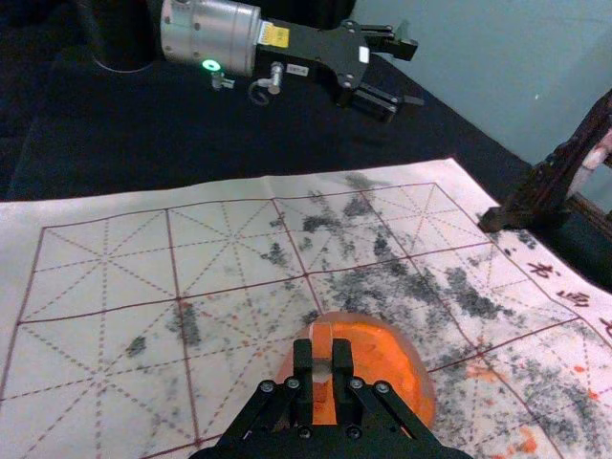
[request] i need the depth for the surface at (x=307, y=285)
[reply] 11.7 inches
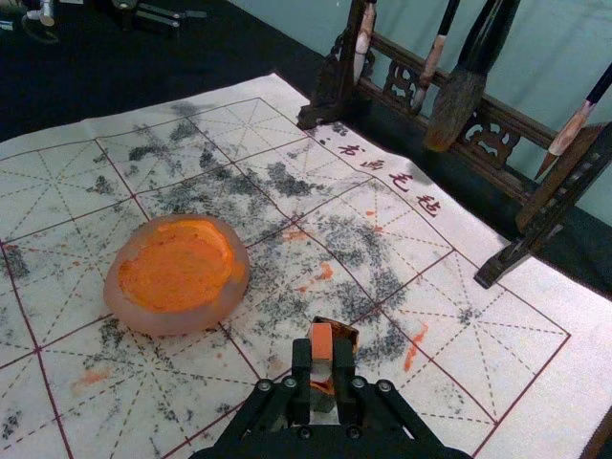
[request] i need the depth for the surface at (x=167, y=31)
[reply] 12.8 inches
